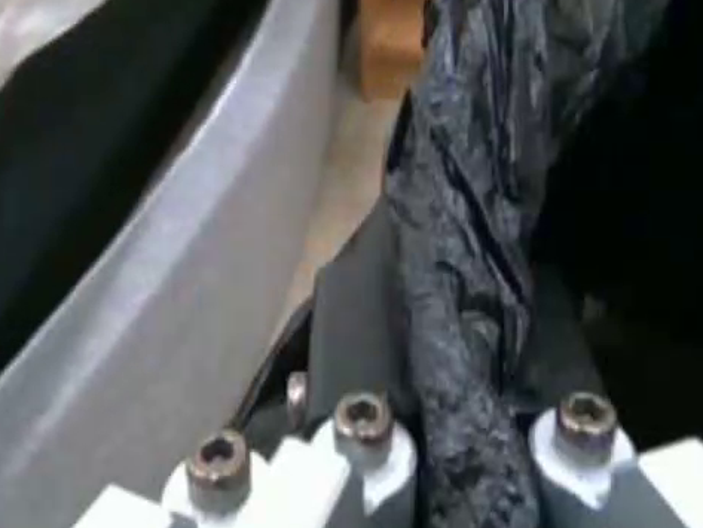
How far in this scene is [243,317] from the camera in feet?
2.114

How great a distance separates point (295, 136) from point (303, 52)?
64mm

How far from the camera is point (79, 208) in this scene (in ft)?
1.655

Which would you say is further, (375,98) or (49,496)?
(375,98)

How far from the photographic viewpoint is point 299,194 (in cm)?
75.4

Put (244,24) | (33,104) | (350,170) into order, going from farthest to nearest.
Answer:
(350,170)
(244,24)
(33,104)

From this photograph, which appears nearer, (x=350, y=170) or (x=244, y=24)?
(x=244, y=24)

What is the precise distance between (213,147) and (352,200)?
278 mm

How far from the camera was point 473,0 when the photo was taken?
12.3 centimetres

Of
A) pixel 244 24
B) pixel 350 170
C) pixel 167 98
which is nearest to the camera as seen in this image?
pixel 167 98

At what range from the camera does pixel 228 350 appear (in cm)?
62.4

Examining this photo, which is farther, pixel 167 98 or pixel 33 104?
pixel 167 98

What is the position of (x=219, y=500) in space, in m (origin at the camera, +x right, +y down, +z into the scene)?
(-0.016, 0.022, 0.090)

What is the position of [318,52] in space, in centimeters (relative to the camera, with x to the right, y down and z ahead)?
(-3.5, -17.3, 79.0)

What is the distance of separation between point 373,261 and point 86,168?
428 millimetres

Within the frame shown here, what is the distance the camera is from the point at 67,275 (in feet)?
1.648

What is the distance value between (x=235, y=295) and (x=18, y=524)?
0.780ft

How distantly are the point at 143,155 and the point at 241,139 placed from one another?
8.4cm

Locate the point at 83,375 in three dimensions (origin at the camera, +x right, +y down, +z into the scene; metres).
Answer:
(-0.168, 0.053, 0.459)

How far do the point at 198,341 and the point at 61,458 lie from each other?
0.144m

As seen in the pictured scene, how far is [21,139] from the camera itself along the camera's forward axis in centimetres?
44.0

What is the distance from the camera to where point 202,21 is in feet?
2.080

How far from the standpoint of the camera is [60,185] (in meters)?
0.481
